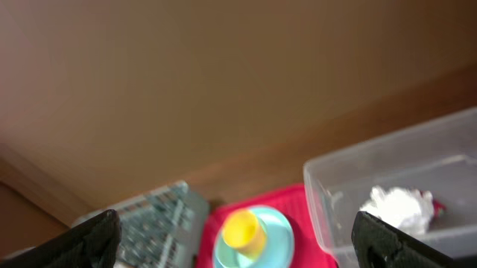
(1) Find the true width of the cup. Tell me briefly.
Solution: The width across the cup works out to 9 centimeters.
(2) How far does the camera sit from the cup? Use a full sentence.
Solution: The distance from the camera to the cup comes out to 45 centimeters.
